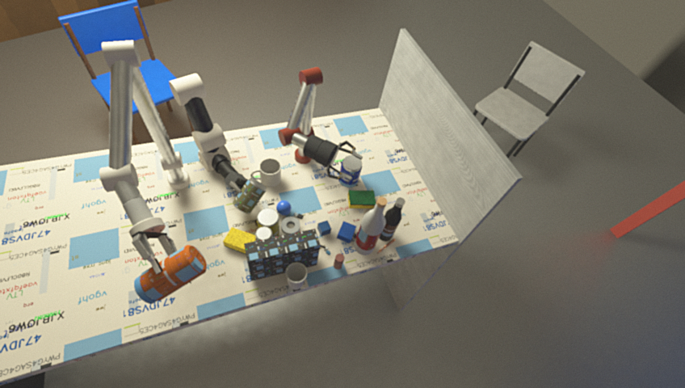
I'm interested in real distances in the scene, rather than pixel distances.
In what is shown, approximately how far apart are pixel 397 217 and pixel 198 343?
1345 mm

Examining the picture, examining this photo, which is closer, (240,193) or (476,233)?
(240,193)

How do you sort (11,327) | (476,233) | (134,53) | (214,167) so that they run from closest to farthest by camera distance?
(134,53) < (11,327) < (214,167) < (476,233)

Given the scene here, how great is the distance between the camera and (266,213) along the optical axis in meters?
1.191

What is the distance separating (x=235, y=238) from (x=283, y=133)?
1.314 ft

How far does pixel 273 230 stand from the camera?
3.942 feet

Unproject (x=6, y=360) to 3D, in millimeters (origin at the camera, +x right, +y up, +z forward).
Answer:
(-912, -451, 945)

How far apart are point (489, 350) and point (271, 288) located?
4.965ft

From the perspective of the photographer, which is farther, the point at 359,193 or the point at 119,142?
the point at 359,193

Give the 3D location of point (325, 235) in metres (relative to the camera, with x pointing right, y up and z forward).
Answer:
(-0.062, -0.155, 1.299)

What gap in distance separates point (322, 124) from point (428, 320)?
131.4 centimetres

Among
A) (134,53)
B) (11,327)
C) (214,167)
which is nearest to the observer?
(134,53)

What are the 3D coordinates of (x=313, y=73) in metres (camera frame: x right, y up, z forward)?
(-0.093, 0.389, 1.127)

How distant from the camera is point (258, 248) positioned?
41.91 inches

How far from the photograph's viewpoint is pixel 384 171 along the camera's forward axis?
151.9cm

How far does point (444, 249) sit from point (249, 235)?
80.8 centimetres

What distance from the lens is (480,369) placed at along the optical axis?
1.954 m

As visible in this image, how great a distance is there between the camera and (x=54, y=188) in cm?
125.7

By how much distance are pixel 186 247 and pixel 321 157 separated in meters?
0.485

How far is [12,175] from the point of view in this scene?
126.3cm

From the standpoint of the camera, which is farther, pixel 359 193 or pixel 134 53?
pixel 359 193

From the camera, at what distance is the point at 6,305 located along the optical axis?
1.021 m

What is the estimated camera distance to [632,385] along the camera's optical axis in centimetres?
201.6
